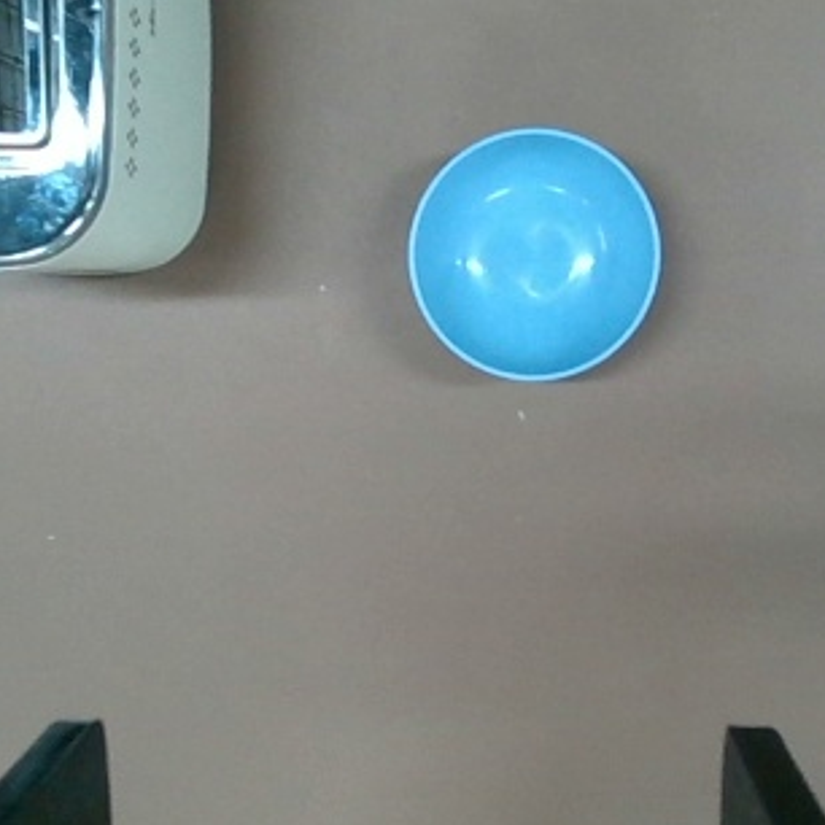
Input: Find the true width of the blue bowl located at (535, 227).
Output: 13.8 cm
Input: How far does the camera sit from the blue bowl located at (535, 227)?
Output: 59.3 cm
